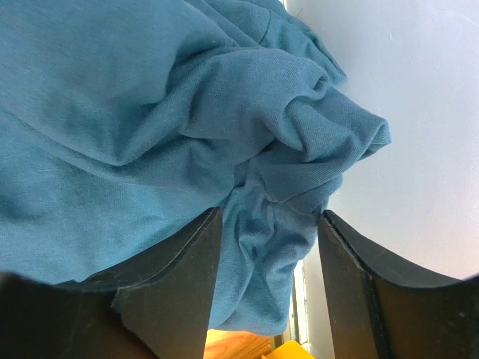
(1) Please say if the blue cloth at (142, 97) is on the left or right of the tool.
Solution: Left.
(2) How far is it, along the gripper's heading, from the fingertips to the blue cloth at (142, 97)?
Solution: Approx. 0.040 m.
